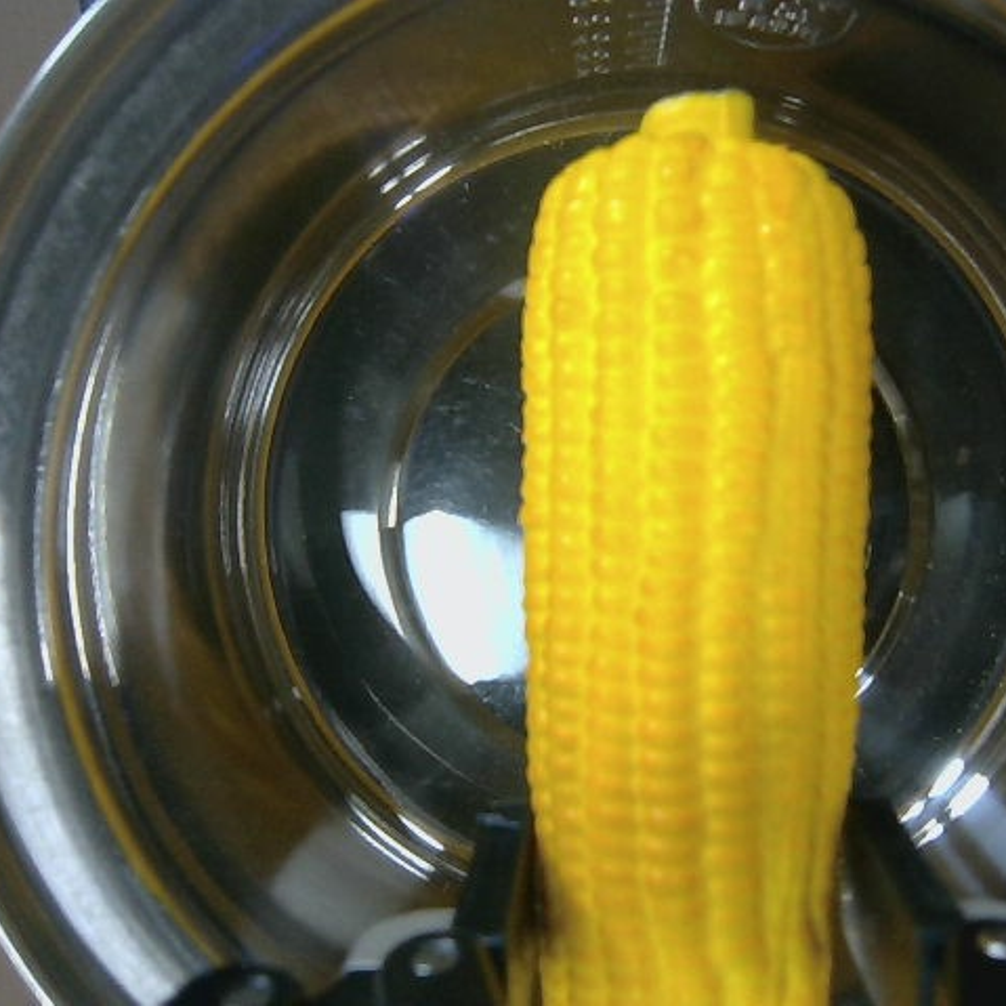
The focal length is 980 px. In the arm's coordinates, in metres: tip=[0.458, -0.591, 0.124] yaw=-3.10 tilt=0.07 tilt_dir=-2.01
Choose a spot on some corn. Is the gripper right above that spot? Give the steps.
Corn: pixel (698, 343)
Going straight down, the gripper lands at: (688, 856)
Error right in the image ≈ 0.000 m
Error up in the image ≈ 0.081 m
Image right, in the arm's axes = (cos(yaw), sin(yaw)) = (cos(-3.10), sin(-3.10)) = (-0.999, -0.042)
Image up, in the arm's axes = (-sin(yaw), cos(yaw)) = (0.042, -0.999)
Move = error right × image right + error up × image up = 0.000 × (-0.999, -0.042) + 0.081 × (0.042, -0.999) = (0.003, -0.081) m
Goal = tip + move = (0.458, -0.591) + (0.003, -0.081) = (0.461, -0.672) m
Length of the move = √(0.003² + (-0.081)²) = 0.081 m
Lined up (within 0.02 m)? 0.081 ≥ 0.02, so no
